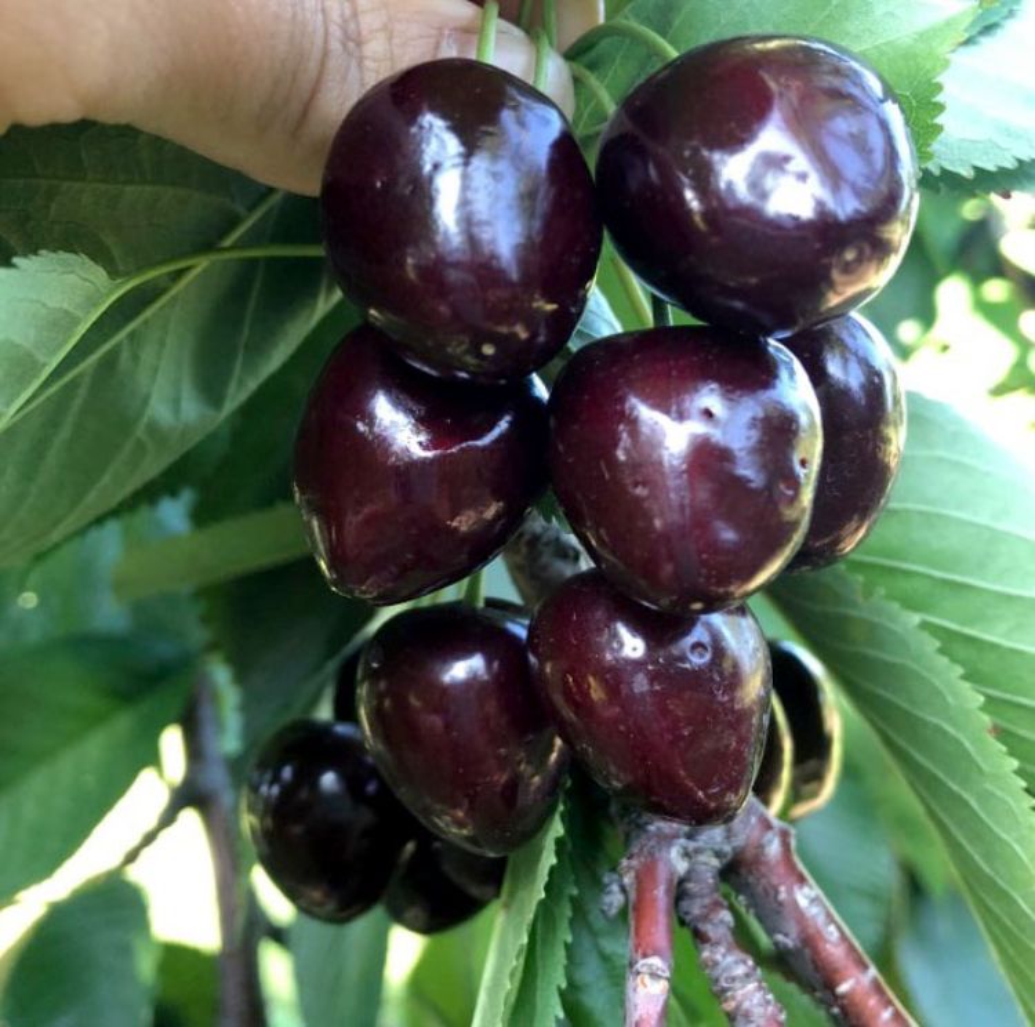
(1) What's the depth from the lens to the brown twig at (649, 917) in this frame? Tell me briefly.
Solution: About 214 mm from the camera.
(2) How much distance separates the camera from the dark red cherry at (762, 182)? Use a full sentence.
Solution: The camera is 188 mm from the dark red cherry at (762, 182).
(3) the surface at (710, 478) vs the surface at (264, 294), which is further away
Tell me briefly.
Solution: The surface at (264, 294) lies farther out.
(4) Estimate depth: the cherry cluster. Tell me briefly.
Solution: Roughly 194 mm from the viewpoint.
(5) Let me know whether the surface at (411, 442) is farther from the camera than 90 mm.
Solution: yep
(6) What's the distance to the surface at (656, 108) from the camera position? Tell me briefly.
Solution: 194 mm, roughly.
